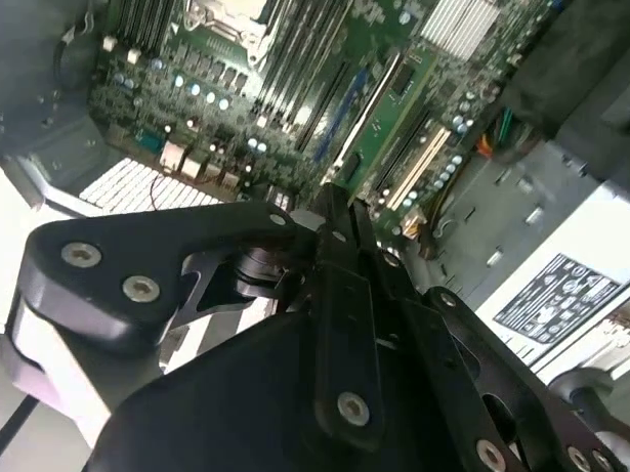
(1) How far is the point at (58, 18) located from the point at (392, 163)?
a) 27.8 centimetres b) 12.9 centimetres
Solution: a) 27.8 centimetres
(2) Please verify whether the lens is less than 10 centimetres from the point at (58, 18).
a) No b) Yes
Solution: a) No
(3) Which is the far one, the point at (359, 399) or the point at (364, 7)?
a) the point at (364, 7) b) the point at (359, 399)
Solution: a) the point at (364, 7)
(4) Can you tell if the point at (392, 163) is more than 20 centimetres away from the camera?
a) Yes b) No
Solution: a) Yes
(5) The point at (484, 363) nearer to the lens than the point at (577, 113)?
a) Yes b) No
Solution: a) Yes
(6) Find out if the point at (563, 68) is farther than 14 centimetres from the camera
a) Yes b) No
Solution: a) Yes
